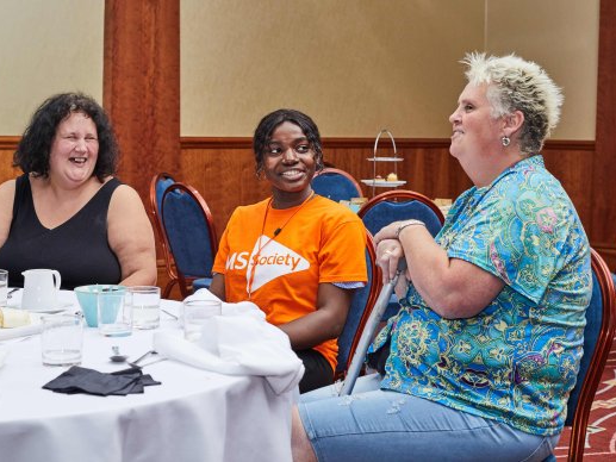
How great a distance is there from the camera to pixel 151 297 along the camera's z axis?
7.74ft

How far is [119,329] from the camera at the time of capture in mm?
2232

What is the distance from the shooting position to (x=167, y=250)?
477cm

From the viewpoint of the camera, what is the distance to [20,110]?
20.1ft

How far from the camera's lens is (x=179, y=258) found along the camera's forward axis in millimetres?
4700

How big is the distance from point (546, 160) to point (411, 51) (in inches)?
58.2

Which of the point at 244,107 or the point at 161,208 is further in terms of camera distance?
the point at 244,107

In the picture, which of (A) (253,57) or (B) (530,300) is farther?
(A) (253,57)

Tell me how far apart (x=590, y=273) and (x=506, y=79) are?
472mm

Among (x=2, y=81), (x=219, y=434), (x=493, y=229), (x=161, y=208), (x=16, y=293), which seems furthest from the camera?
(x=2, y=81)

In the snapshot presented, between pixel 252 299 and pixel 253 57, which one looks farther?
pixel 253 57

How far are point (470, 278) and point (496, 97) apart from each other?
452 millimetres

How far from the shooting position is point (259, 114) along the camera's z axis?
24.8 ft

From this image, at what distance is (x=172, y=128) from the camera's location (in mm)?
6967

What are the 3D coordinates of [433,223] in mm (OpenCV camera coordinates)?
(510, -32, 4207)

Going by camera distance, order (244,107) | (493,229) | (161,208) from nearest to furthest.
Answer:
(493,229)
(161,208)
(244,107)

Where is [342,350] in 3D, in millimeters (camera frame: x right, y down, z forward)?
(95, 331, 2842)

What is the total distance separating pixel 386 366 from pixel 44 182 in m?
1.60

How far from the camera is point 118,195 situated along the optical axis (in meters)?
3.39

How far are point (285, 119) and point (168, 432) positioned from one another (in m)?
1.50

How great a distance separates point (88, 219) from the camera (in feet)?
11.0

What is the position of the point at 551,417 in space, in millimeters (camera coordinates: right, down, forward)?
(508, 390, 2159)

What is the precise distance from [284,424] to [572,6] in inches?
291
